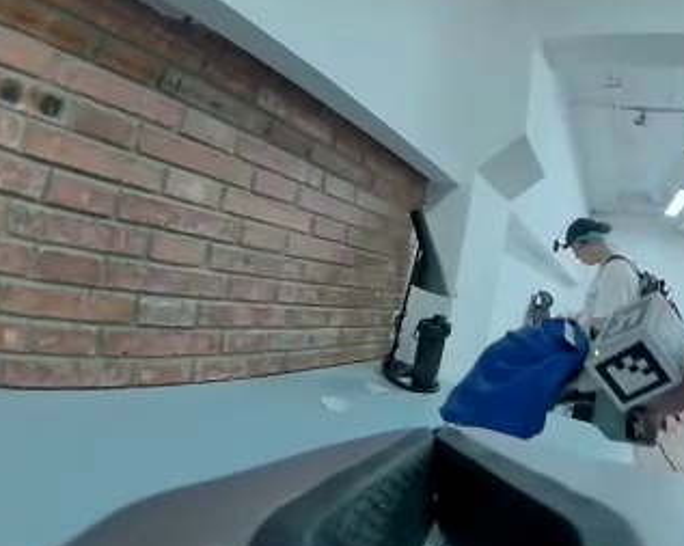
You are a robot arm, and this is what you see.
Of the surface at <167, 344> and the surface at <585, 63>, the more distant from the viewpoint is the surface at <585, 63>.
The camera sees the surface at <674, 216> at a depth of 141.8 inches.
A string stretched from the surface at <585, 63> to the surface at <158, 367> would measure 73.5 inches.
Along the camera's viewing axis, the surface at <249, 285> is 29.1 inches out.
